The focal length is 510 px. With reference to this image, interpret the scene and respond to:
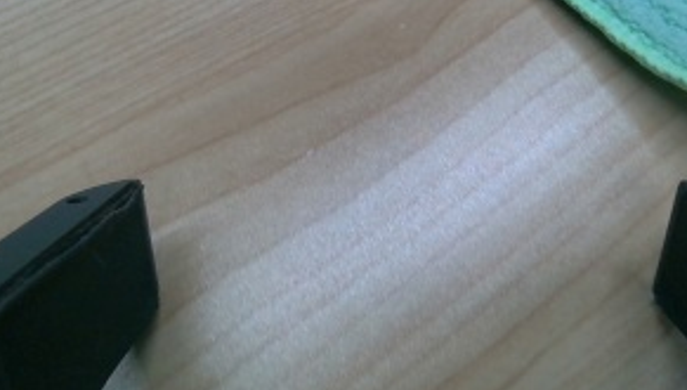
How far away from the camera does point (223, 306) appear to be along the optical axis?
9.8cm

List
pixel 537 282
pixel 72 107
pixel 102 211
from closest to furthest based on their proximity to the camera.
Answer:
pixel 102 211, pixel 537 282, pixel 72 107

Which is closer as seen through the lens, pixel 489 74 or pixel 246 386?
pixel 246 386

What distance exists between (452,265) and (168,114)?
0.069m

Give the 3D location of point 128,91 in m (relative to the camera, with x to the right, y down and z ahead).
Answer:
(-0.048, -0.023, 0.118)

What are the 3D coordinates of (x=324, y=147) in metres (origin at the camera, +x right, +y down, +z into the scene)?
(-0.004, -0.010, 0.110)

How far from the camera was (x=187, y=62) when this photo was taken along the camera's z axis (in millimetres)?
121

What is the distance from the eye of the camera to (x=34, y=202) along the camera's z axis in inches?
4.27

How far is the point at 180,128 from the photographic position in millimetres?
114

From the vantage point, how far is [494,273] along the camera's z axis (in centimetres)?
9.8

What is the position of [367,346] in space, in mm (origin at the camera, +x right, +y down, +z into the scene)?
(4, 28, 94)

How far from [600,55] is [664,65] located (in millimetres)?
14

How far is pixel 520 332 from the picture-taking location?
0.306 ft

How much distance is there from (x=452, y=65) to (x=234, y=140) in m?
0.052

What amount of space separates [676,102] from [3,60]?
0.505ft

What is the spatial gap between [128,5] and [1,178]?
5.0cm

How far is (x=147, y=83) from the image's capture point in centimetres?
11.9

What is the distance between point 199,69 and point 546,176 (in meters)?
0.081

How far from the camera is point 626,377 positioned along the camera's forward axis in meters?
0.089

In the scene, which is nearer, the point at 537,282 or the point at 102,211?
the point at 102,211

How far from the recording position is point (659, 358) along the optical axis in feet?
0.295

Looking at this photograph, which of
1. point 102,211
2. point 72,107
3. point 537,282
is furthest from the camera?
point 72,107

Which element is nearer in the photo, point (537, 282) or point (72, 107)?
point (537, 282)
